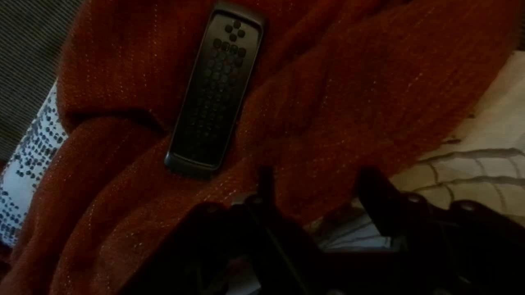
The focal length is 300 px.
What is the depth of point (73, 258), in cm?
28.7
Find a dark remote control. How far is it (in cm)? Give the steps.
Pixel: (213, 94)
Edges: (188, 83), (242, 100)
Apparent span = √((242 − 188)² + (100 − 83)²) = 57 px
True span ≈ 5.0 cm
Depth = focal length × true span ÷ apparent span = 300 × 5.0 ÷ 57 = 26.3 cm
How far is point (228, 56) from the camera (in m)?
0.266
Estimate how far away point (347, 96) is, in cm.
22.0
